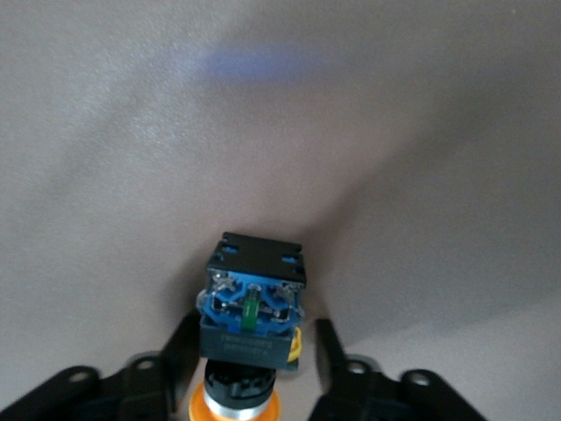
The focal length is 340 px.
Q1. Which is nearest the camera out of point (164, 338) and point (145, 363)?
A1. point (145, 363)

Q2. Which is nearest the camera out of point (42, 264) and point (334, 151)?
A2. point (334, 151)

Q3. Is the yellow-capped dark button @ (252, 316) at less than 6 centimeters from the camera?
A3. No

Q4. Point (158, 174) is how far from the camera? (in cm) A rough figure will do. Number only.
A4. 13

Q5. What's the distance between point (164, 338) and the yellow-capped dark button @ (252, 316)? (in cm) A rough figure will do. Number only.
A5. 7

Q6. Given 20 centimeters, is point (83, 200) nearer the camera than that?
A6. Yes

